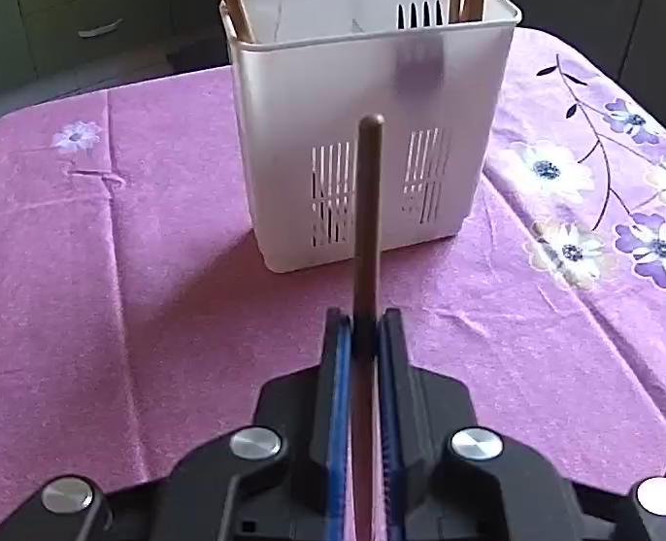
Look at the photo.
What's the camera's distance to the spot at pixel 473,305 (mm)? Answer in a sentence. Its depth is about 351 millimetres.
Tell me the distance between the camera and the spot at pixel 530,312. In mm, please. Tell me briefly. 346 millimetres, roughly.
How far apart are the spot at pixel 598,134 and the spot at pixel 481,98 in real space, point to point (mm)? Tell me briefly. 223 millimetres
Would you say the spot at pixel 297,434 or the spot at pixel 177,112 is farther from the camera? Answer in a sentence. It's the spot at pixel 177,112.
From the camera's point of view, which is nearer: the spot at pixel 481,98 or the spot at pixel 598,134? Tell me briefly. Looks like the spot at pixel 481,98.
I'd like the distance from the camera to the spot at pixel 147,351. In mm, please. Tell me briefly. Roughly 326 millimetres from the viewpoint.
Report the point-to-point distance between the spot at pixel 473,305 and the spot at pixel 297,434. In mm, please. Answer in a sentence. That's roughly 277 millimetres.
